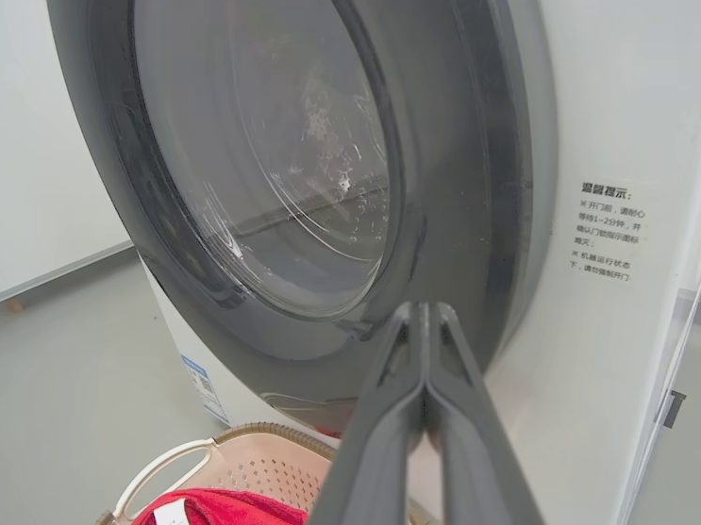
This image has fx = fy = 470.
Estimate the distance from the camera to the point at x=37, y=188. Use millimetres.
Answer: 1095
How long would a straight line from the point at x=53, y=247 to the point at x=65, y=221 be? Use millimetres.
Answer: 67
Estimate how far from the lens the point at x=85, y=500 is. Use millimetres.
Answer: 669
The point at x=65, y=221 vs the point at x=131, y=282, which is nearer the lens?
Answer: point at x=65, y=221
